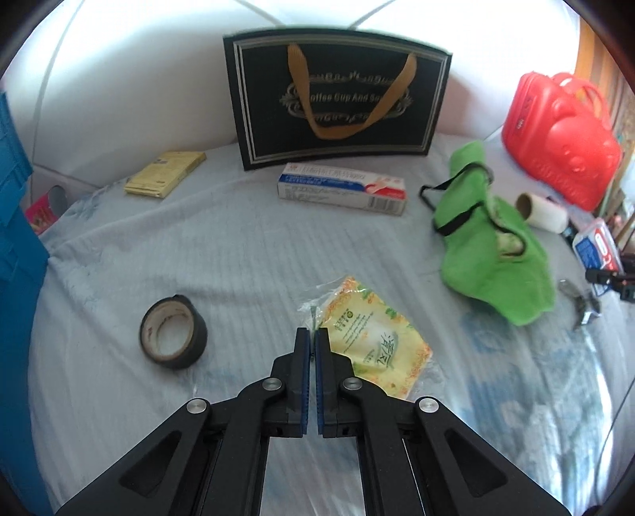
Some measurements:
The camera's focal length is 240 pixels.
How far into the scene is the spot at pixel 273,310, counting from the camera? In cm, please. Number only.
18.2
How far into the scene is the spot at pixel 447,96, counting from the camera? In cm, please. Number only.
34.4
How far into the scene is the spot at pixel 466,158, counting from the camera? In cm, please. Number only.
20.8
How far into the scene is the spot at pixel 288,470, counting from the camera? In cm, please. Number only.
11.8
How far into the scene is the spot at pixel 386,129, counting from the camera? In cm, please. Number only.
27.1
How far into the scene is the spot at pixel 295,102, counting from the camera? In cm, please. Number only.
22.3
